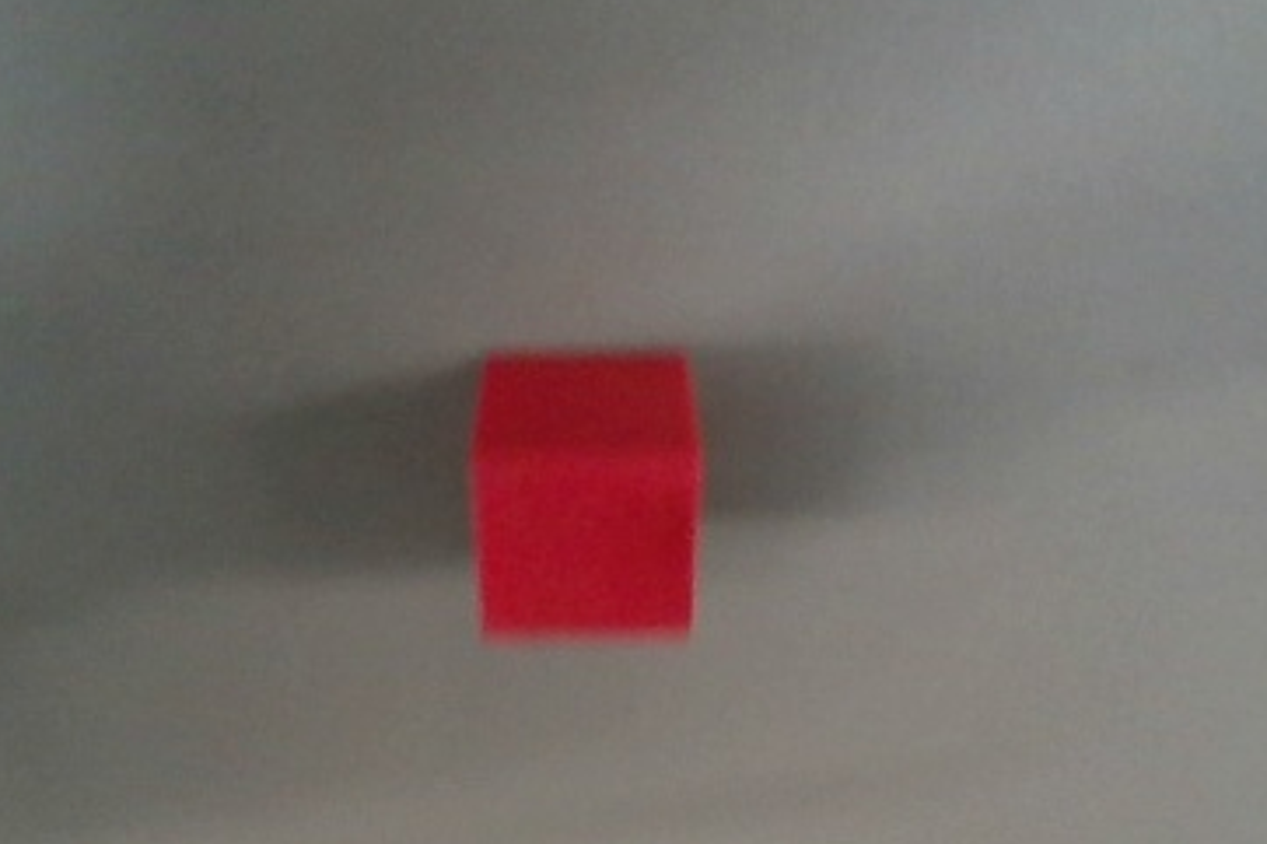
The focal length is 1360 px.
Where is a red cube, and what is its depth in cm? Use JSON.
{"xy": [586, 443], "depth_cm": 21.4}
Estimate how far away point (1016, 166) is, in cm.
21.9
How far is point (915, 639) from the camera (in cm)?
27.1
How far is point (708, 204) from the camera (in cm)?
22.1
